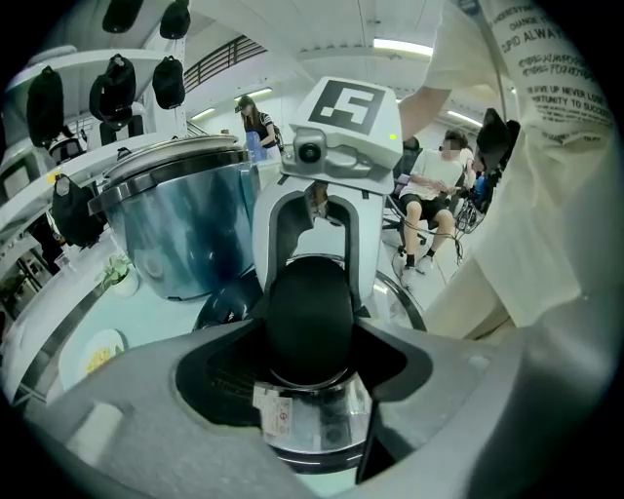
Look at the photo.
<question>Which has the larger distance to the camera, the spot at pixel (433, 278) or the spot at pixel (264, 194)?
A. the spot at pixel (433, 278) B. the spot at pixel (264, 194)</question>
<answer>A</answer>
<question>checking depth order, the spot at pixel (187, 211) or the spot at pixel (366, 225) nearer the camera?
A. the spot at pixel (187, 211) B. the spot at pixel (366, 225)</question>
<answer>B</answer>
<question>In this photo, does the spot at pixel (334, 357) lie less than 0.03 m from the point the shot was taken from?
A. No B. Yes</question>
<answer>A</answer>
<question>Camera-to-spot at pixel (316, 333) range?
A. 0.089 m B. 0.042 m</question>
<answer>A</answer>
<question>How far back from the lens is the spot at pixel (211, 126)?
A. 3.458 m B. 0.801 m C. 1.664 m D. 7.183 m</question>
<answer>A</answer>
